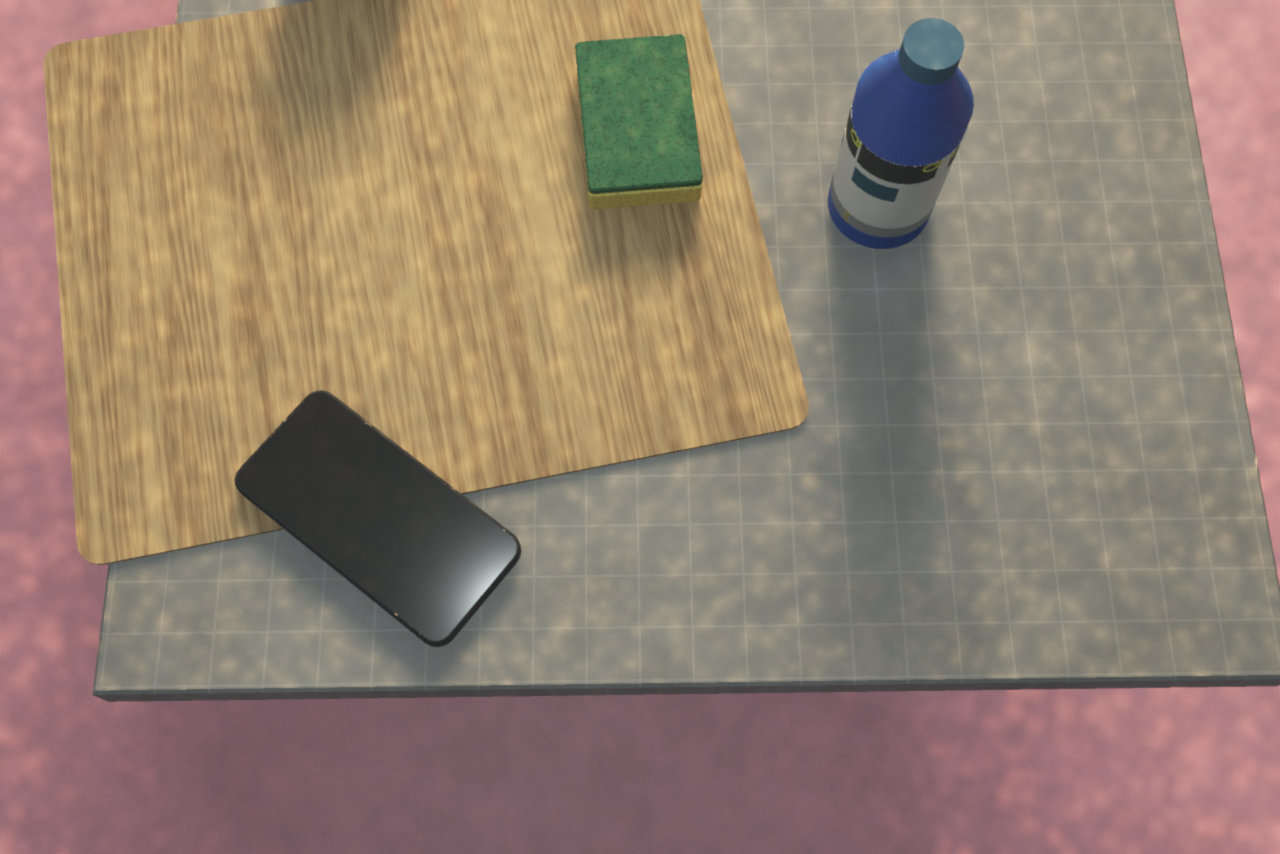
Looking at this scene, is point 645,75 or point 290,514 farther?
point 645,75

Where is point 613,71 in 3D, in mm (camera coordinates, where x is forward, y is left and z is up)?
(811, 16, 212)

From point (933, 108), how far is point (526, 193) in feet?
0.821

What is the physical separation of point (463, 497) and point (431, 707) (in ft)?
2.213

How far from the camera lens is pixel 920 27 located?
26.33 inches

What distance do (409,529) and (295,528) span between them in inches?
2.41

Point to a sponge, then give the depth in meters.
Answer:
[638,122], 0.799 meters

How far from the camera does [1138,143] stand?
2.716 ft

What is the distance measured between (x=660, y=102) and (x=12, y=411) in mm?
968

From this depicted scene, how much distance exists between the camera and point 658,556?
73.7 cm

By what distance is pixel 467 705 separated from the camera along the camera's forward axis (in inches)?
53.44

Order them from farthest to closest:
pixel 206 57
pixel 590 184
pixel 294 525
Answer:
pixel 206 57
pixel 590 184
pixel 294 525

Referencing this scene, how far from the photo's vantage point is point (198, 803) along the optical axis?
1.323 meters

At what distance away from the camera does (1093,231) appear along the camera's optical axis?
0.807 m

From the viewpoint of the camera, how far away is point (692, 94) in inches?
31.76

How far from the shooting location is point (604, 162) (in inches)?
31.08

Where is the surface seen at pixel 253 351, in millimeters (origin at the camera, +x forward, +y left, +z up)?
(774, 220, 43)
